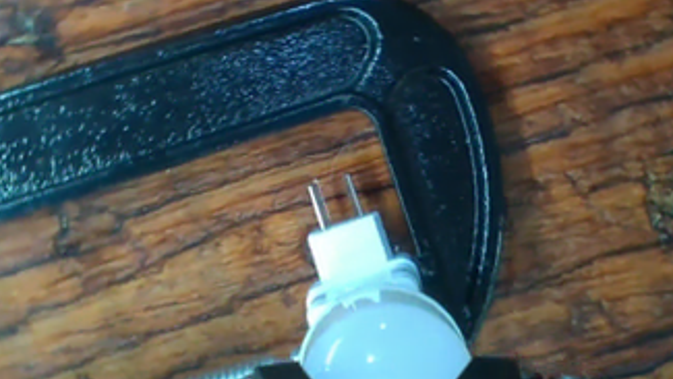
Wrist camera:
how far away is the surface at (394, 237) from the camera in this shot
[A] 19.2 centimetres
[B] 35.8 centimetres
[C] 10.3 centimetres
[B]
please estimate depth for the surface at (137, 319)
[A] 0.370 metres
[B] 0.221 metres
[A]
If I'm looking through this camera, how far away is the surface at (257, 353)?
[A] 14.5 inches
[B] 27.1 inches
[A]
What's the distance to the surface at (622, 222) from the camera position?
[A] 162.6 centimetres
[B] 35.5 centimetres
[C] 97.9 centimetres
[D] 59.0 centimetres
[B]
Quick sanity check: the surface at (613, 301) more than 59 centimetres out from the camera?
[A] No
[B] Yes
[A]
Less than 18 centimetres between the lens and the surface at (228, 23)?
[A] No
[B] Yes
[A]
